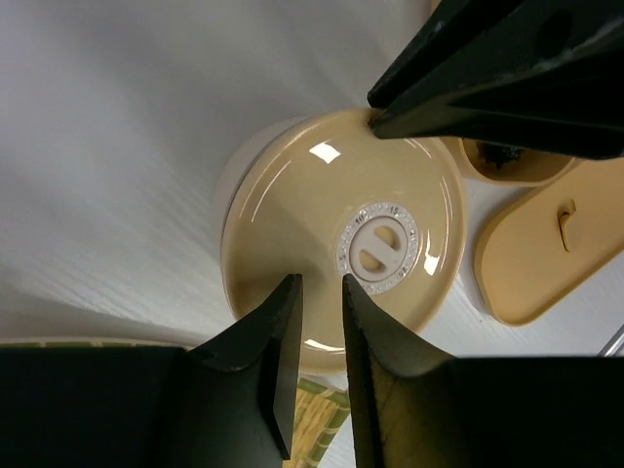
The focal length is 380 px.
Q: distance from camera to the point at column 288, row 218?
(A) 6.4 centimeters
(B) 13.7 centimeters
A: (B)
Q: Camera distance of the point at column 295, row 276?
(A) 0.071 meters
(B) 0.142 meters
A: (B)
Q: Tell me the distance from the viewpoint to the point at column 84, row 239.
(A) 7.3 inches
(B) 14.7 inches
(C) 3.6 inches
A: (A)
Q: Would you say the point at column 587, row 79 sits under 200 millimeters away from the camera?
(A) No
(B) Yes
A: (B)
